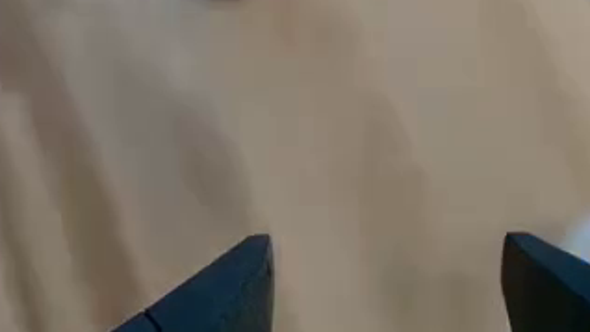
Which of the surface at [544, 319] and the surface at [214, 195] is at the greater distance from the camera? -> the surface at [214, 195]
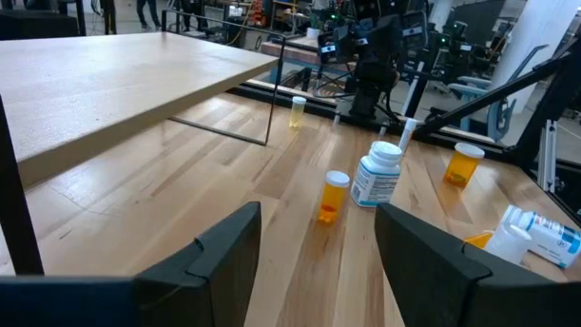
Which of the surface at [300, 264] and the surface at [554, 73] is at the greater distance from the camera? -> the surface at [554, 73]
